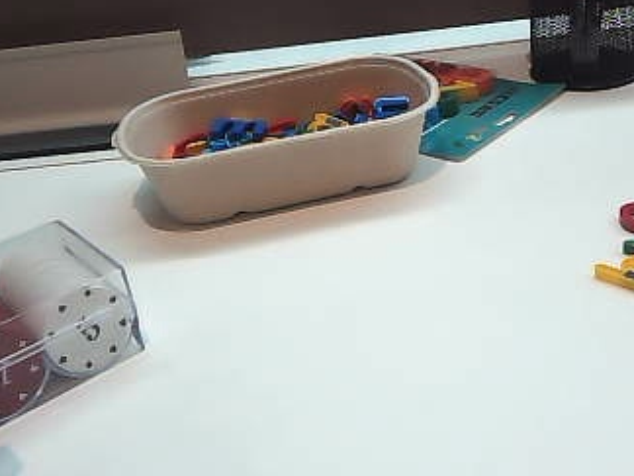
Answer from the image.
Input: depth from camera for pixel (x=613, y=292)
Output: 401 millimeters
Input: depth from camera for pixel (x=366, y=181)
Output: 517 millimeters
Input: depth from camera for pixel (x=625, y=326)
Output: 379 millimeters
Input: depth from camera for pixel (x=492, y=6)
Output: 700 millimeters
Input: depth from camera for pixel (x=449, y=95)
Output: 626 millimeters
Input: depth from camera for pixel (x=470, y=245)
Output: 454 millimeters
